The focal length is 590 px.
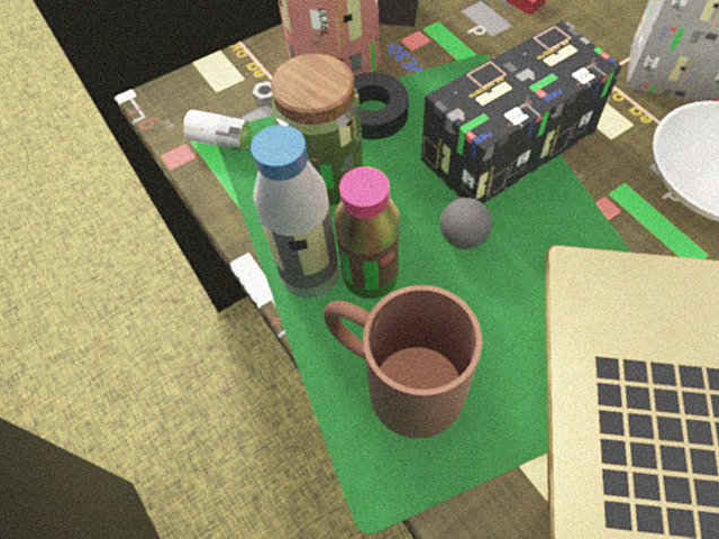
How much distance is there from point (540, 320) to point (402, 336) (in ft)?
0.359

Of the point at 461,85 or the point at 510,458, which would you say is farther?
the point at 461,85

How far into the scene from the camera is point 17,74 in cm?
186.9

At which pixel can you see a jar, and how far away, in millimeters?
[321, 115], 402 millimeters

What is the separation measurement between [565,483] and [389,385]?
13.9 cm

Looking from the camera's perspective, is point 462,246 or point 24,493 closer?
point 462,246

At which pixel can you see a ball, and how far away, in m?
(465, 224), 0.433 m

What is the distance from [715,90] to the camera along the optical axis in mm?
519

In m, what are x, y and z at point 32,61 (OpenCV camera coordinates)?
(-0.996, -0.636, 1.897)

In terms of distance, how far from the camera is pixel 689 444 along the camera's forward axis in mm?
368

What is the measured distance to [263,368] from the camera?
1349 millimetres

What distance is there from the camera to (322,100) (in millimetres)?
402

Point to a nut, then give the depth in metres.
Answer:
(261, 91), 0.560 metres

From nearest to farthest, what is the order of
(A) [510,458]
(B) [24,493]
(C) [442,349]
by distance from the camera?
(A) [510,458], (C) [442,349], (B) [24,493]

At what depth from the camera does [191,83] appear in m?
0.575

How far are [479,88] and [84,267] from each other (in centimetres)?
131.3

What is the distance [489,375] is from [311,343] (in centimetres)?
12.9

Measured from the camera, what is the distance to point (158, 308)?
144.1 centimetres

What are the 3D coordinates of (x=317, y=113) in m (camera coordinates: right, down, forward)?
(-0.028, -0.104, 0.401)

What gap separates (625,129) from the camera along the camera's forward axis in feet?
1.713
